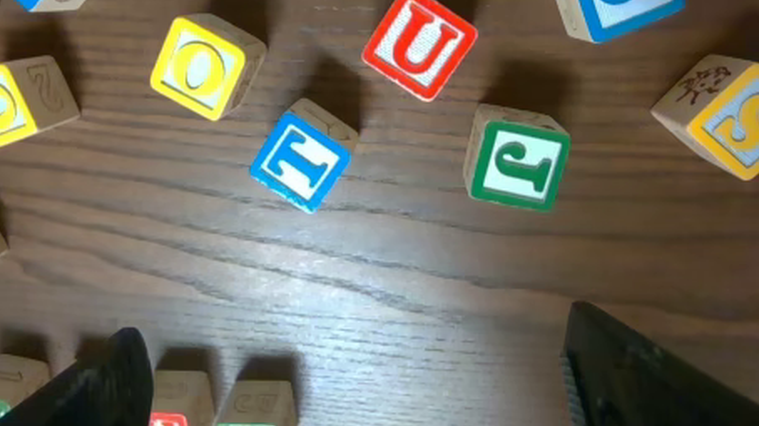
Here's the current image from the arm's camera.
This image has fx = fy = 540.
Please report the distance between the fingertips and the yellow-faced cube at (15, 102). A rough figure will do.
0.18 meters
